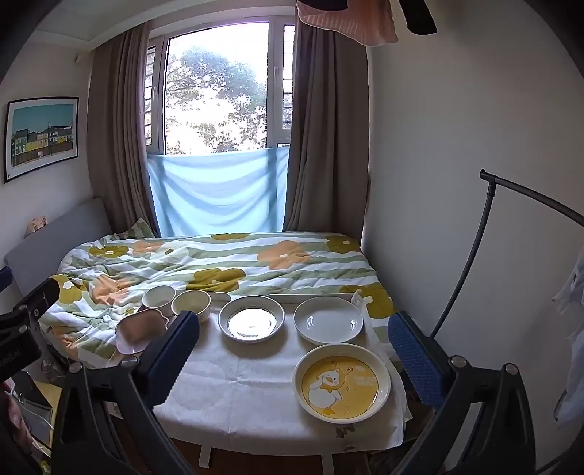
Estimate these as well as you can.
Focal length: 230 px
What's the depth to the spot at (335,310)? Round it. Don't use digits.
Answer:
Sixty centimetres
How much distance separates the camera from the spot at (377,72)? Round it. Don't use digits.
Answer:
One hundred centimetres
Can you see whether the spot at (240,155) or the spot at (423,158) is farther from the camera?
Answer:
The spot at (240,155)
